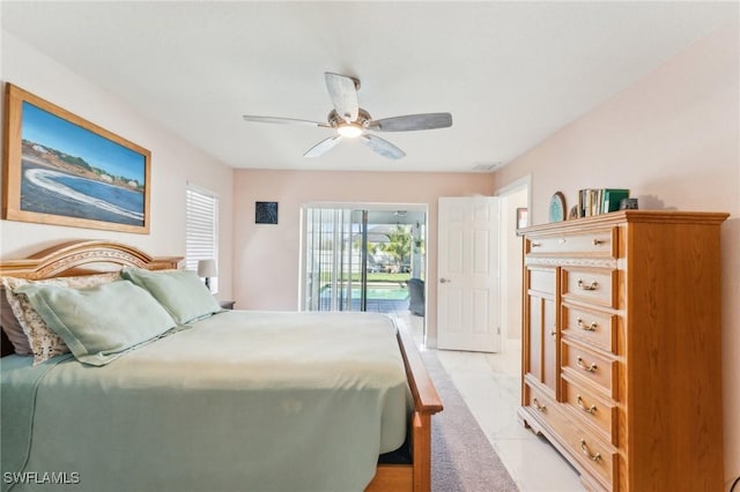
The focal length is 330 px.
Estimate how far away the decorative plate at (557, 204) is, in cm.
295.9
